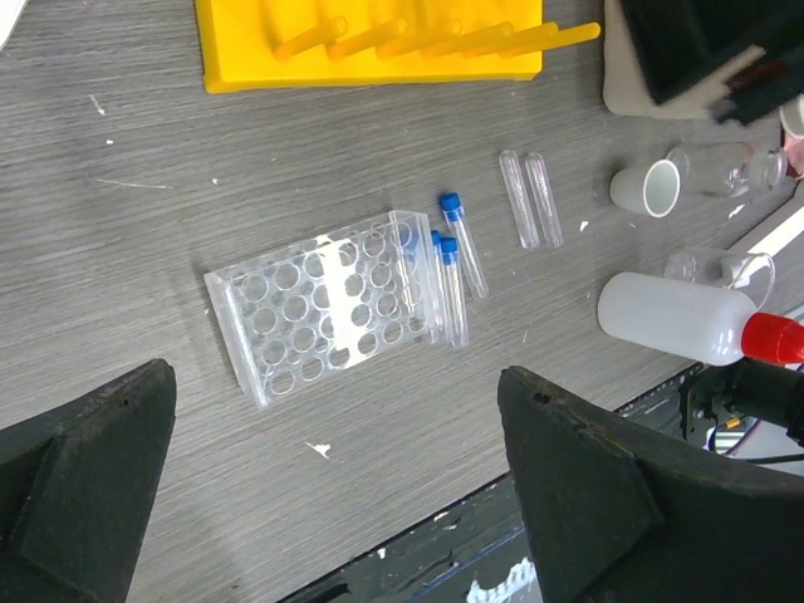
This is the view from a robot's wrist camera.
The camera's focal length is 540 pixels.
Q: Does the tiny white cup at <645, 187> sit on the left-hand side of the gripper in this picture?
A: No.
Q: What's the forward offset of the yellow rack at <279, 43> from the fingertips along the tool axis? Answer in m. Roughly is fine. Reply in plain English.
A: The yellow rack at <279, 43>: 0.21 m.
Q: How far does the tiny white cup at <645, 187> lie from the point of view of this shot? Answer in m. Roughly is fine. Reply in plain English.
A: Approximately 0.42 m.
Q: How far in front of the tool tip does the white squeeze bottle at <697, 320> sit along the gripper's axis, ignoring sideways offset? Answer in m. Roughly is fine. Reply in plain English.
A: About 0.17 m.
